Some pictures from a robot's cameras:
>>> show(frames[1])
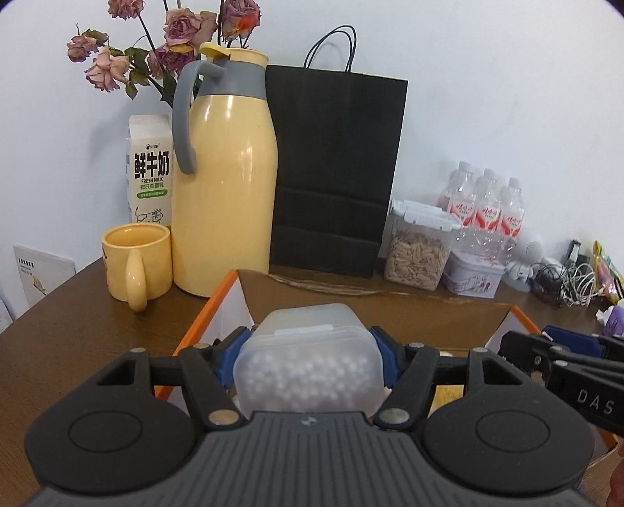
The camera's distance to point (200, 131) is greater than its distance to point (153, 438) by 0.24 m.
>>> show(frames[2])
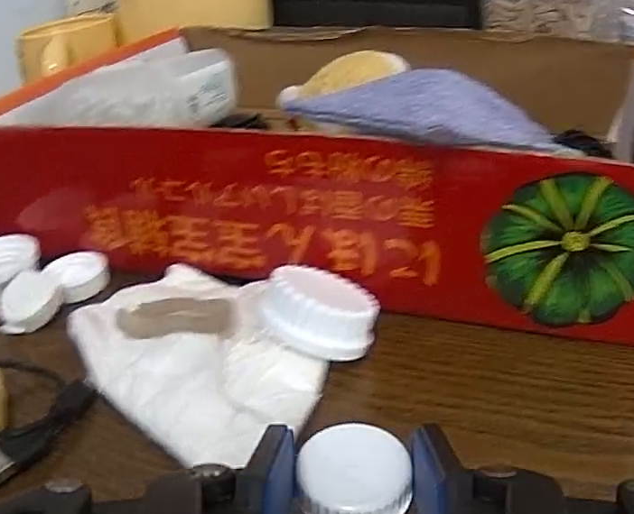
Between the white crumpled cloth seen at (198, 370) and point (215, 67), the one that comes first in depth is the white crumpled cloth seen at (198, 370).
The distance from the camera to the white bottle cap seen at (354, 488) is 0.12 m.
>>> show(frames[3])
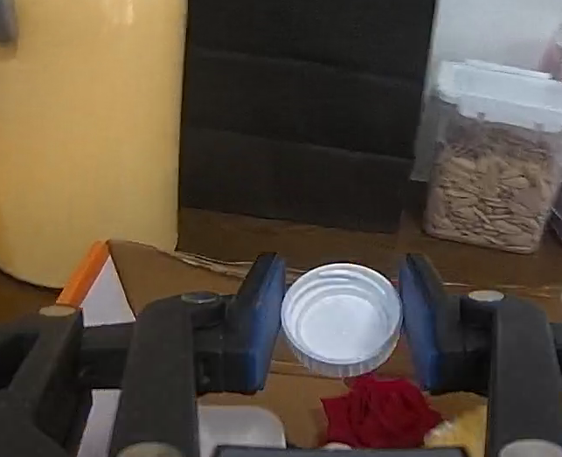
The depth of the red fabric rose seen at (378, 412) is 0.29 m.
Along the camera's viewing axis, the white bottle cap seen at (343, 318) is 0.14 m out.
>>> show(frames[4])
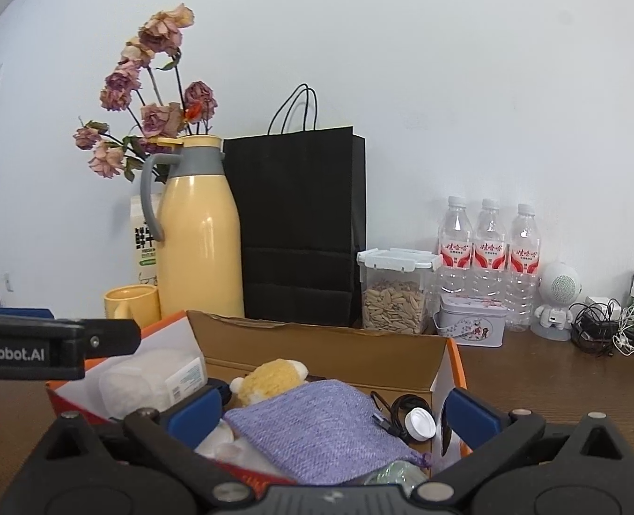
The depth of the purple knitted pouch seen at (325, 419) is 0.20 m.
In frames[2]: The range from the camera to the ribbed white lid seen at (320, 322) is 0.22 m.
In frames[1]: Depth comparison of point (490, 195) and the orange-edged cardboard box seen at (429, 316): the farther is point (490, 195).
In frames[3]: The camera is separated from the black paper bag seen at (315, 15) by 0.45 m.
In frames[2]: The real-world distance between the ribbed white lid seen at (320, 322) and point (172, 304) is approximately 0.06 m.
